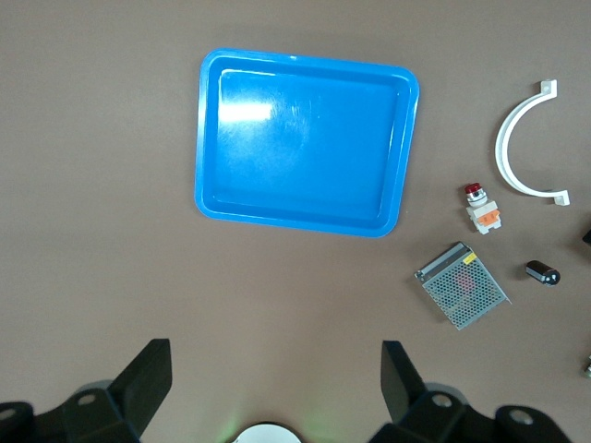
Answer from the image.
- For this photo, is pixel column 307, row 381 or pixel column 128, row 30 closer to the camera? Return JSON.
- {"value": "pixel column 128, row 30"}
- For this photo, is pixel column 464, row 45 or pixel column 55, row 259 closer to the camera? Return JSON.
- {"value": "pixel column 464, row 45"}
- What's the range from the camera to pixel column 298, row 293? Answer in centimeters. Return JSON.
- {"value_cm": 64.9}
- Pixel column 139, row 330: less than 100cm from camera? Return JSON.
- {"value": true}
